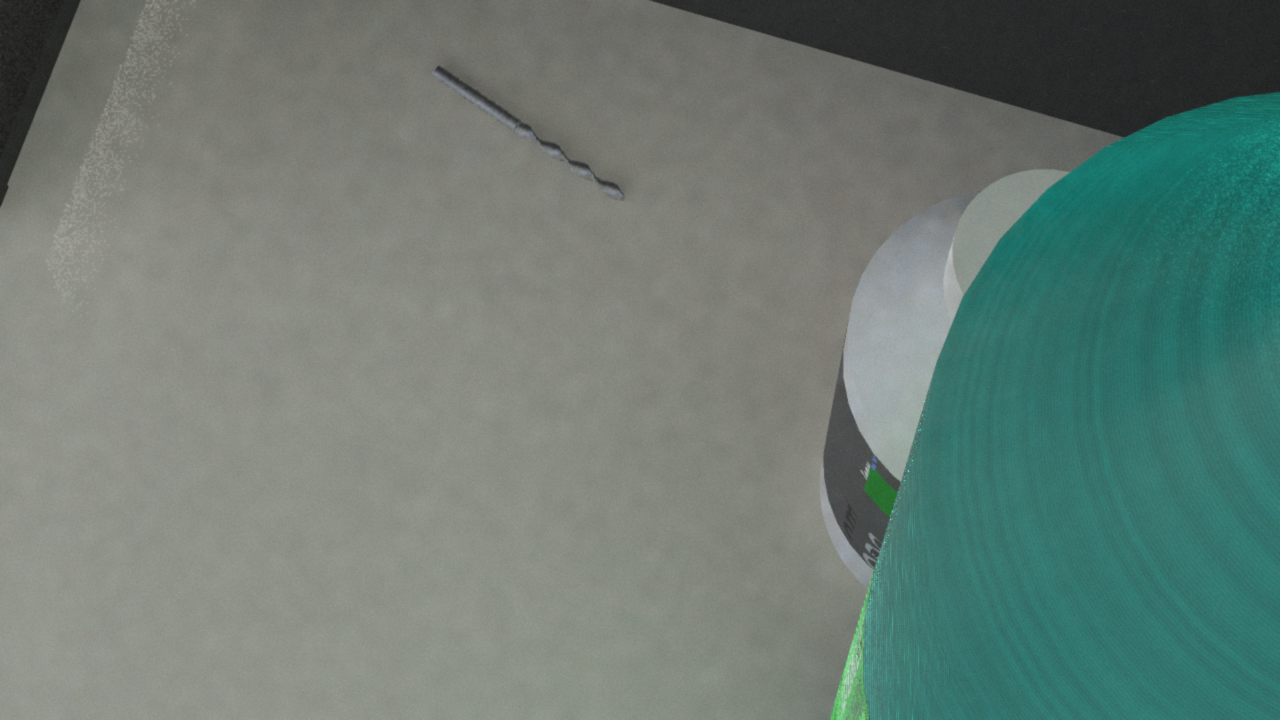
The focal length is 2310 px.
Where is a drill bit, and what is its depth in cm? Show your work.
Pixel: (523, 129)
Endpoints: (434, 69), (624, 198)
Span in the image = √((624 − 434)² + (198 − 69)²) = 230 px
Real span ≈ 5.1 cm
Distance = focal length × real span ÷ span in the image = 2310 × 5.1 ÷ 230 = 51.2 cm
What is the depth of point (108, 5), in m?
0.515
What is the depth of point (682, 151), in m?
0.500
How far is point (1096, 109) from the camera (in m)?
0.492
